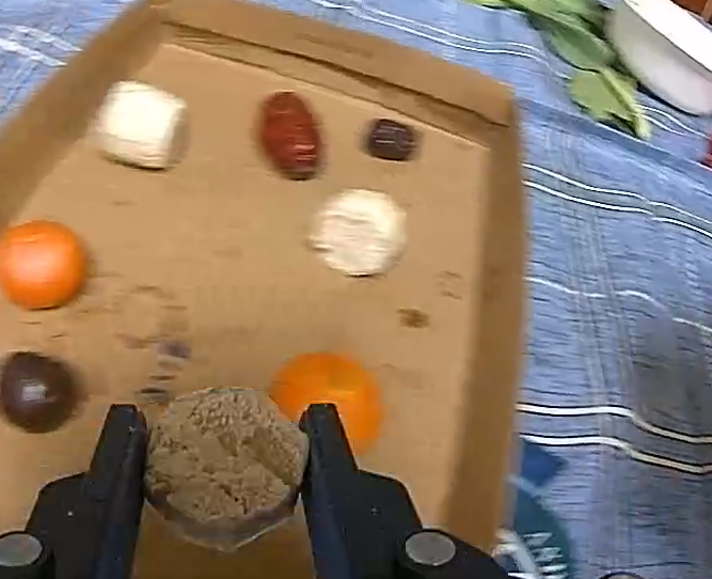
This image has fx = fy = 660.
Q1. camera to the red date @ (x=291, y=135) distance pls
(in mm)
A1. 284 mm

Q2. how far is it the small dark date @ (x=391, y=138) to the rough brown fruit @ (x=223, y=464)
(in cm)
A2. 23.6 cm

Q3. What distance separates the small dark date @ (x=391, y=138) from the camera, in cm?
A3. 31.3 cm

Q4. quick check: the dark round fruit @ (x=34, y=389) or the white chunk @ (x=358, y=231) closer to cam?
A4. the dark round fruit

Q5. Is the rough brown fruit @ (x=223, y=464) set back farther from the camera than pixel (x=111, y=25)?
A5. nope

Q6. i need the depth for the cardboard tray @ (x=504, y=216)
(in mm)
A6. 291 mm

